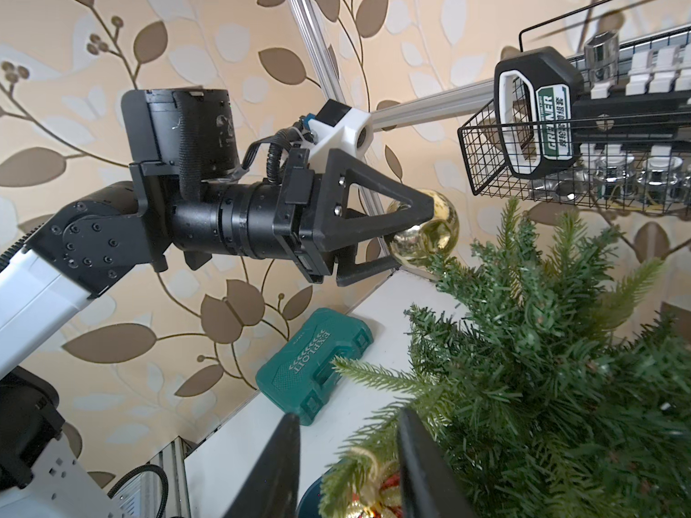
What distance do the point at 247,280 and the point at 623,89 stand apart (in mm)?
724

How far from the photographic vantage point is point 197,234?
0.783 ft

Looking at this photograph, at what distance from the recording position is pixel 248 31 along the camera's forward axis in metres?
0.650

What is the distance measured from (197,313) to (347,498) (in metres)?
0.685

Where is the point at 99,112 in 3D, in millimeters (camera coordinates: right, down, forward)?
(-454, -253, 550)

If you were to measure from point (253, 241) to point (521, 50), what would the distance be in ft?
1.315

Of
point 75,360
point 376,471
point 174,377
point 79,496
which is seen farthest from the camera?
point 174,377

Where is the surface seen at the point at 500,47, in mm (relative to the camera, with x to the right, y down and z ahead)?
(223, -283, 439)

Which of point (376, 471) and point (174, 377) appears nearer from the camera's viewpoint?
point (376, 471)

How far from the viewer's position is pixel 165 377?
70.8 centimetres

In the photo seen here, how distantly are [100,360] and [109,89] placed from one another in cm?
50.4

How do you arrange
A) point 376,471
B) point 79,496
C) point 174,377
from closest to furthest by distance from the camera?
point 376,471 → point 79,496 → point 174,377

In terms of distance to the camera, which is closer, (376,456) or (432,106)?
(376,456)

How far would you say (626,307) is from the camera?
0.206 metres

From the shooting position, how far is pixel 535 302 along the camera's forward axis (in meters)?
0.163

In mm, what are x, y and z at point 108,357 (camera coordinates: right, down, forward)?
(-504, 196, 636)

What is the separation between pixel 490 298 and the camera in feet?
0.634

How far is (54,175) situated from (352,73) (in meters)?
0.622

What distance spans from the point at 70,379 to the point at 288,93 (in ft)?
2.443

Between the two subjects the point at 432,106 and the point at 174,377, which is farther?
the point at 174,377

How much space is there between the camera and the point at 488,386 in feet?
0.606

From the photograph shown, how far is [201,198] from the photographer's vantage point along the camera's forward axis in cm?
23.3

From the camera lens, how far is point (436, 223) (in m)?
0.228
